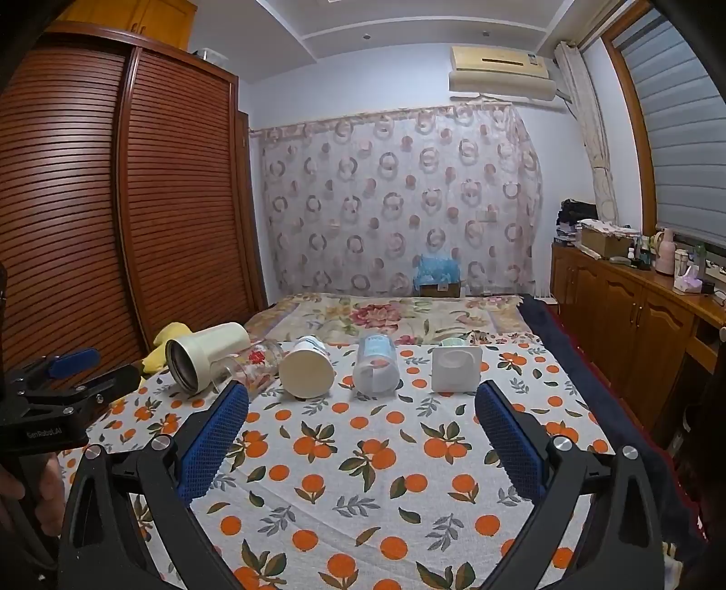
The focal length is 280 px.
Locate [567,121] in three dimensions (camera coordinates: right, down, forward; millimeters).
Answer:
(1729, -1545, 1462)

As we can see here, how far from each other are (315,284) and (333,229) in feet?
1.67

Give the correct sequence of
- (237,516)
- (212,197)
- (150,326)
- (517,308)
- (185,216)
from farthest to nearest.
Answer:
(517,308) > (212,197) > (185,216) > (150,326) > (237,516)

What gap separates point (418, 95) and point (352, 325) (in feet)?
6.20

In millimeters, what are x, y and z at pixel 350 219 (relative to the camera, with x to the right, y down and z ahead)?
(-86, -696, 2186)

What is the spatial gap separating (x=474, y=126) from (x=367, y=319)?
67.72 inches

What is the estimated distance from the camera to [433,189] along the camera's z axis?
6.488ft

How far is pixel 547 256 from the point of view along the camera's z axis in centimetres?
190.4

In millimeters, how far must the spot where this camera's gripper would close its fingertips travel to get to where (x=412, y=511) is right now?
149

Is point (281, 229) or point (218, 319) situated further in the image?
point (281, 229)

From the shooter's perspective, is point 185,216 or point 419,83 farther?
point 419,83

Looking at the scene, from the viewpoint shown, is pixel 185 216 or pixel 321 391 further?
pixel 185 216

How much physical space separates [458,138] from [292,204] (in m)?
1.48

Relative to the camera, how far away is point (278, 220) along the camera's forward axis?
230.5cm

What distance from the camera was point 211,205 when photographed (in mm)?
1128

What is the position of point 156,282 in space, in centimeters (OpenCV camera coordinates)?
(-77.0, -8.7, 84.0)

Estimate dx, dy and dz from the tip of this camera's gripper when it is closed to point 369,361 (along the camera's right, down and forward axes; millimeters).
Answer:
(8, 31, 205)

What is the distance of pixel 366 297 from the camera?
162.4 centimetres

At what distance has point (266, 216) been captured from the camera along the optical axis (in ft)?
7.59

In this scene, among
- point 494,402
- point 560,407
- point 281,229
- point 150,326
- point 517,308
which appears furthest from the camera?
point 281,229

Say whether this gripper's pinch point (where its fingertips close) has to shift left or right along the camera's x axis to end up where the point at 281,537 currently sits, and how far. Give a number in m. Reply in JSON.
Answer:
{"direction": "left", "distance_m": 0.066}

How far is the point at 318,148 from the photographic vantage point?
6.674 ft

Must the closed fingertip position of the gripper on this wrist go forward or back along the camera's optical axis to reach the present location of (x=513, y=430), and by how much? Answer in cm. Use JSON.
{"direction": "back", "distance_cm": 5.3}

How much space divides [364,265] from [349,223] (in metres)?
0.36

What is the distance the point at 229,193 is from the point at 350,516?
1476mm

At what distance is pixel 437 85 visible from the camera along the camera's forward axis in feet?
5.45

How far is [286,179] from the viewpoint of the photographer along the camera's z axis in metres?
2.17
